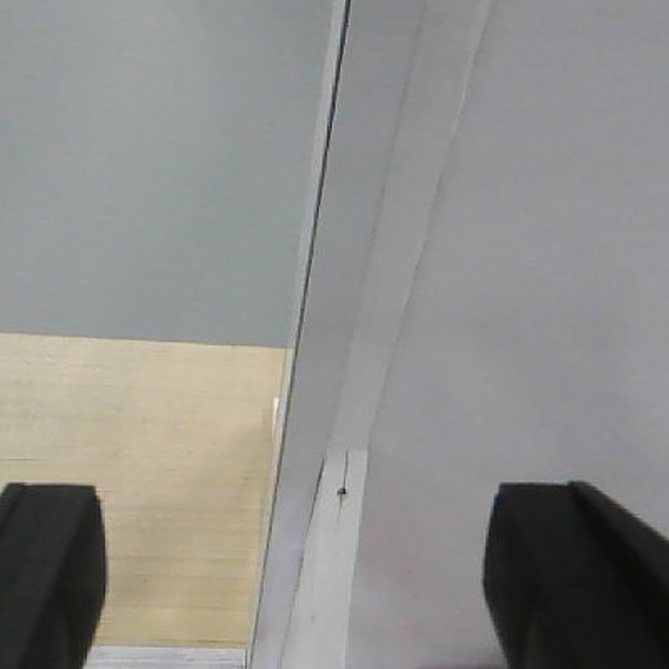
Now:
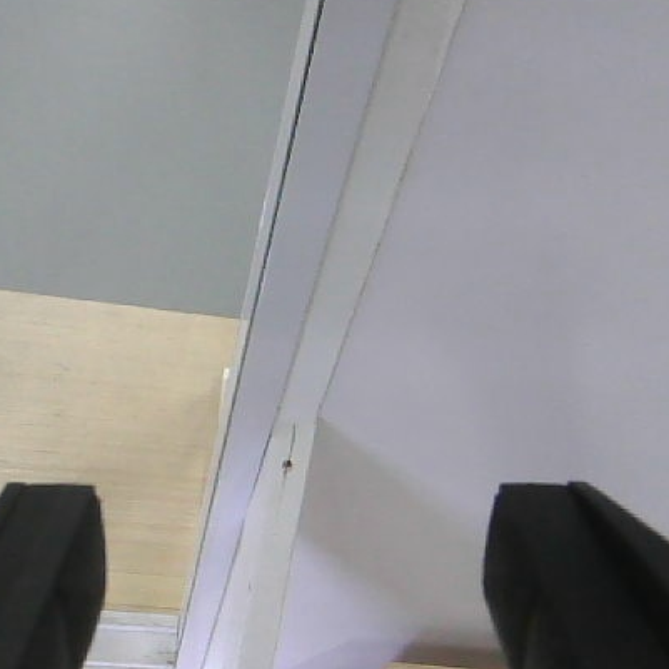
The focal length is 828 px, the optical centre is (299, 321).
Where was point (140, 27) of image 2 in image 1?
[171, 70]
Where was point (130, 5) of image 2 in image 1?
[160, 50]
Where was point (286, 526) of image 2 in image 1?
[345, 553]
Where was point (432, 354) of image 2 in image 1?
[480, 371]
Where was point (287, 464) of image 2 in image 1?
[342, 492]
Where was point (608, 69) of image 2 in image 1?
[634, 75]
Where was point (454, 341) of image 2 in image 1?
[501, 356]
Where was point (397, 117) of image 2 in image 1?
[426, 140]
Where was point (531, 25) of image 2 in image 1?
[552, 39]
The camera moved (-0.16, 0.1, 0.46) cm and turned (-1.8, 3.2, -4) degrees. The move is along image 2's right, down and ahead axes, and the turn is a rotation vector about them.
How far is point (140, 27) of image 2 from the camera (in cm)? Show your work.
Match in image 1: (171, 70)
Lens distortion: small
With the camera's turn undone = (171, 70) rotated by (1.8, -3.2, 4) degrees = (141, 29)
Disparity in y = 29 - 27 = 2 px, too small to triangulate
Depth by eye ~ 197.1 cm
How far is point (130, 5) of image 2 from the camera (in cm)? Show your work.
Match in image 1: (160, 50)
Lens distortion: small
With the camera's turn undone = (160, 50) rotated by (1.8, -3.2, 4) degrees = (131, 7)
Disparity in y = 7 - 5 = 2 px, too small to triangulate
Depth by eye ~ 202.3 cm
